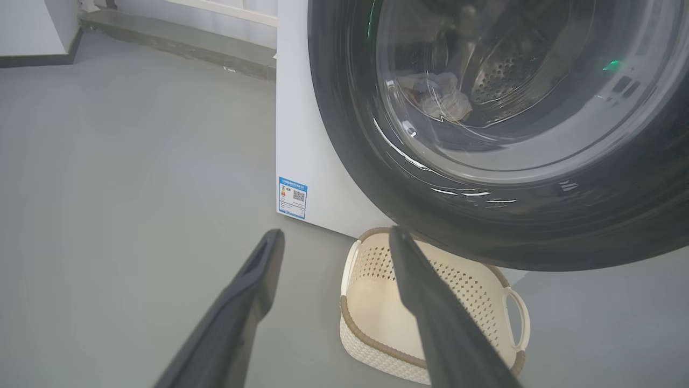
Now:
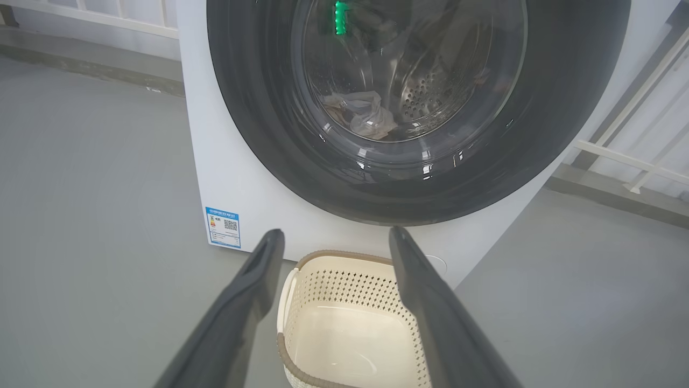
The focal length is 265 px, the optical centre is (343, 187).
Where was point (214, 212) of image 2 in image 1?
[286, 182]
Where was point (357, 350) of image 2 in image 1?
[407, 326]
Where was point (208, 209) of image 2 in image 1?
[281, 179]
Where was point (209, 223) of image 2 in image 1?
[280, 193]
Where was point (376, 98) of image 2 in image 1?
[453, 79]
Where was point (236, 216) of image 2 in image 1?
[305, 188]
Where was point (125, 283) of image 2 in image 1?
[207, 237]
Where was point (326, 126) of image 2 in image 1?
[401, 108]
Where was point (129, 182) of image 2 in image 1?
[209, 151]
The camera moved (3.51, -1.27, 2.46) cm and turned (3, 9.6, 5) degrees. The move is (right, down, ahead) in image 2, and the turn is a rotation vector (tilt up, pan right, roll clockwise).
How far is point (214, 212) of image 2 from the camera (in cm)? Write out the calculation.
In image 1: (286, 182)
Lens distortion: small
Without the rotation = (286, 182) rotated by (-3, -9.6, -5) degrees = (238, 203)
Parallax in x = 238 − 214 = 24 px
Pixels from centre = 238 − 343 = -105 px
Depth = (focal length × move right − pixels from centre × move ahead) / parallax = (265 × 3.51 − (-105) × 2.46) / 24 = (930.15 − (-258.3)) / 24 = 1188.45 / 24 = 49.5 cm
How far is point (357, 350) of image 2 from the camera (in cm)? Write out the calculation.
In image 1: (407, 326)
Lens distortion: small
Without the rotation = (407, 326) rotated by (-3, -9.6, -5) degrees = (375, 335)
Parallax in x = 375 − 357 = 18 px
Pixels from centre = 375 − 343 = 32 px
Depth = (focal length × move right − pixels from centre × move ahead) / parallax = (265 × 3.51 − 32 × 2.46) / 18 = (930.15 − 78.72) / 18 = 851.43 / 18 = 47.3 cm
